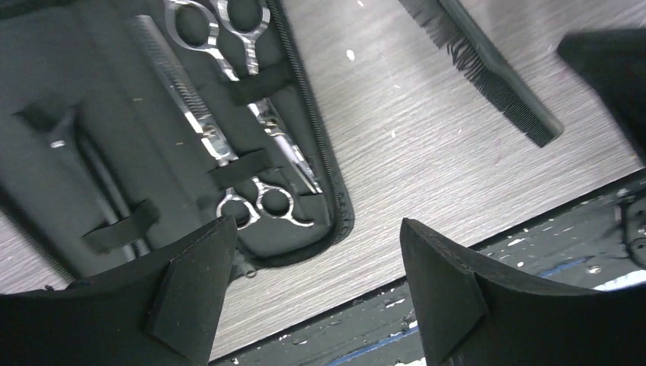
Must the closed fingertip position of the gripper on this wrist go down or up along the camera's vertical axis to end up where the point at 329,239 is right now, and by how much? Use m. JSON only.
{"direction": "down", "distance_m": 0.025}

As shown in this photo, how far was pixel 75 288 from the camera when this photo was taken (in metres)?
0.07

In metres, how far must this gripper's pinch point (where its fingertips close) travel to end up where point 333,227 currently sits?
0.10

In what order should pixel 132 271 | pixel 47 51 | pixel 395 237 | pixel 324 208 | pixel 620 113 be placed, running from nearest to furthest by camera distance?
pixel 132 271 < pixel 620 113 < pixel 47 51 < pixel 324 208 < pixel 395 237

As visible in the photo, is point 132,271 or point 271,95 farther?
point 271,95

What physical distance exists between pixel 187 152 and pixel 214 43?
0.07 metres

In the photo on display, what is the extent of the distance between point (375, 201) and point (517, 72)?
0.436 feet

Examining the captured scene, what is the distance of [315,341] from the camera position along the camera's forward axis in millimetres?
320

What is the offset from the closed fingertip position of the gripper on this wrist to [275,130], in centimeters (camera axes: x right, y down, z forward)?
(-2.7, -5.2, 6.1)

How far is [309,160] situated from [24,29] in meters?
0.17

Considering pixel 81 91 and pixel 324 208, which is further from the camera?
pixel 324 208

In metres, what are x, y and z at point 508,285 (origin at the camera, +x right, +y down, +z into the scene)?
(0.040, 0.022, 0.070)

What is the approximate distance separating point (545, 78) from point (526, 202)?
101 mm

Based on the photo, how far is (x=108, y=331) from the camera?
0.06 m

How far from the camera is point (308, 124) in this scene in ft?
0.70

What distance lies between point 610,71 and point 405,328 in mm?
268

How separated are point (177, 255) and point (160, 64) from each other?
141mm

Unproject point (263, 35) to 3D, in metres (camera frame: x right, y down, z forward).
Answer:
(-0.034, -0.084, 0.186)

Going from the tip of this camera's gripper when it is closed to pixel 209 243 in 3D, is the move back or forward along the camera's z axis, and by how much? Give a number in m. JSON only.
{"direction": "back", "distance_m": 0.032}

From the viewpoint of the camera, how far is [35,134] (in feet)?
0.57

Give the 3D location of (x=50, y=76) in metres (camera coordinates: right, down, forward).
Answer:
(-0.147, -0.058, 0.176)

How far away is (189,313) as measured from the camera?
10.0 cm

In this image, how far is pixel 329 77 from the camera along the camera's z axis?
211 mm

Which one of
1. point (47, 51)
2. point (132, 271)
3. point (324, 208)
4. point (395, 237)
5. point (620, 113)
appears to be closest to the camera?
point (132, 271)

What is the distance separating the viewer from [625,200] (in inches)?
10.94

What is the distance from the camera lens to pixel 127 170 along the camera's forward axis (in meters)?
0.20

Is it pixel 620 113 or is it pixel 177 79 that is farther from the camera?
pixel 177 79
